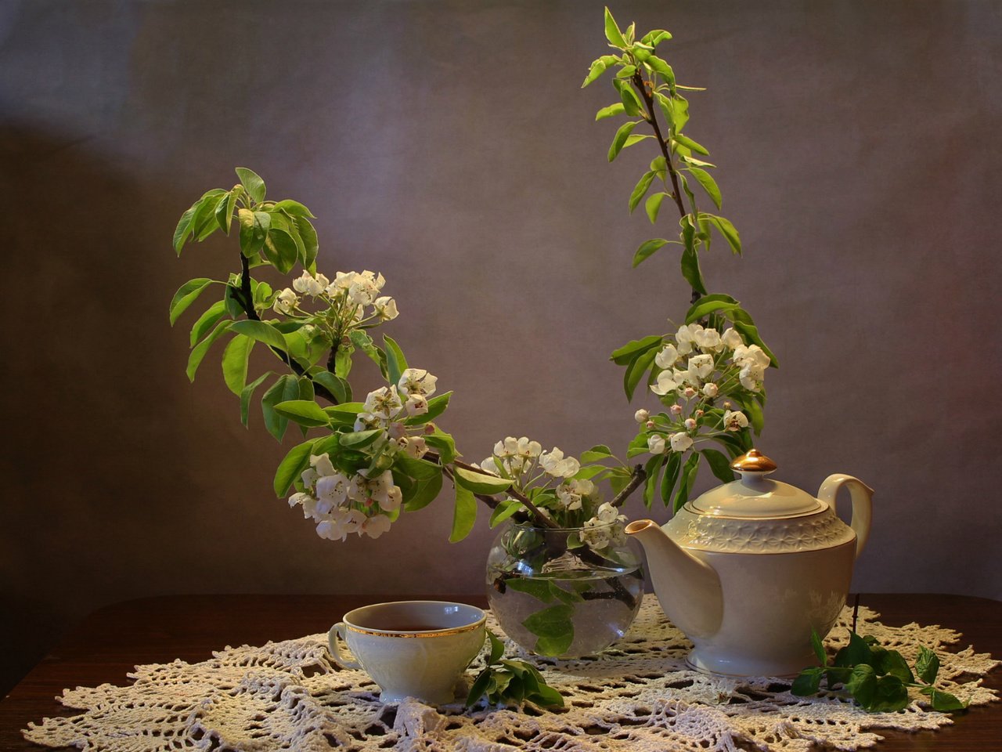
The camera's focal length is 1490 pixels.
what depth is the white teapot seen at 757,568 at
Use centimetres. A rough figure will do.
The camera is 127 centimetres from the white teapot seen at 757,568.
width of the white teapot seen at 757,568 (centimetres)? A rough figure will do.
About 21 centimetres, judging by the image.
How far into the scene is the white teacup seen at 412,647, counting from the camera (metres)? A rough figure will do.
1.21 metres, roughly.
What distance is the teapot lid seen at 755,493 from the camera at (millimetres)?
I'd estimate 1316 millimetres.
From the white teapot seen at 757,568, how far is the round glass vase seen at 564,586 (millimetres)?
Roughly 176 millimetres.
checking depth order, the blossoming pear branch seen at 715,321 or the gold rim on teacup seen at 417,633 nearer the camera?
The gold rim on teacup, by the look of it.
